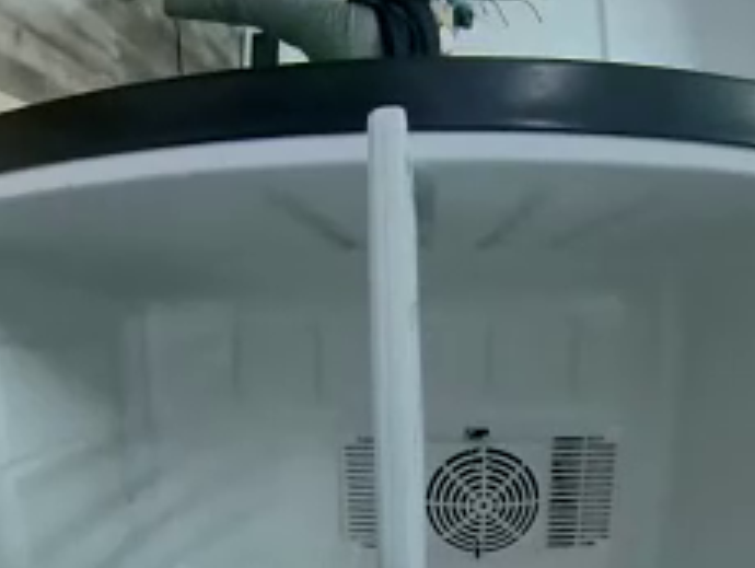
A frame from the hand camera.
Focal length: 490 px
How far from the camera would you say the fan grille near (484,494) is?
Around 34.5 centimeters.
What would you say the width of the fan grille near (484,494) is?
Somewhere near 8.2 centimeters.
